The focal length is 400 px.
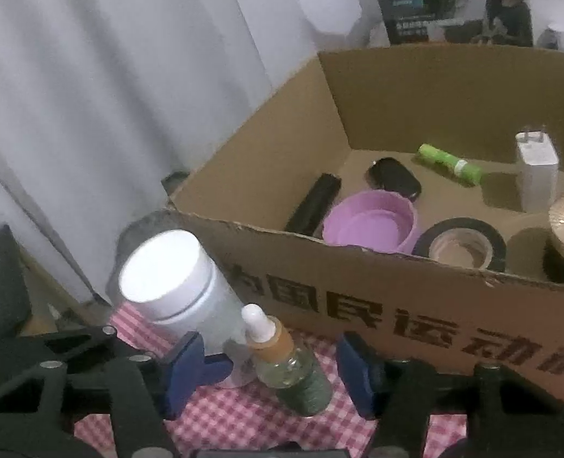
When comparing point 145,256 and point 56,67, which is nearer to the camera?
point 145,256

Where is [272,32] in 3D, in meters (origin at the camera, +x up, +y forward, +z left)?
(0.732, 1.395, 0.032)

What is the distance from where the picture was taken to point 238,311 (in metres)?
0.24

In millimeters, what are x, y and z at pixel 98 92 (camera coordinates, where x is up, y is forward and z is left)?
(403, 1055, 532)

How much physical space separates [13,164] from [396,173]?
3.164 feet

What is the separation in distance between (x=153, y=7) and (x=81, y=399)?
1.28 meters

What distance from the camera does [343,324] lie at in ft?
0.76

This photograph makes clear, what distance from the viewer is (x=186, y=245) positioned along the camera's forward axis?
0.716 ft

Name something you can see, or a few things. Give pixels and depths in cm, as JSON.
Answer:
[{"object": "bottle", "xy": [289, 361], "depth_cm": 19.7}, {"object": "cardboard box", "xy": [464, 324], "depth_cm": 16.7}]

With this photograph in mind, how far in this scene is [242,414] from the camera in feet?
0.81

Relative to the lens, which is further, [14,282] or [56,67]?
[56,67]

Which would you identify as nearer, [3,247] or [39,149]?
[3,247]

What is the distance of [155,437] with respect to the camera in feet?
0.20

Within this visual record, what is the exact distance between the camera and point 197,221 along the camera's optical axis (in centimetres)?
22.2

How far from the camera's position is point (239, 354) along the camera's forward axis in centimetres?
24.4

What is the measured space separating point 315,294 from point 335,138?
0.681 ft

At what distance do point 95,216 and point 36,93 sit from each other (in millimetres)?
409

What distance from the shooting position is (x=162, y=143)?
4.347 feet
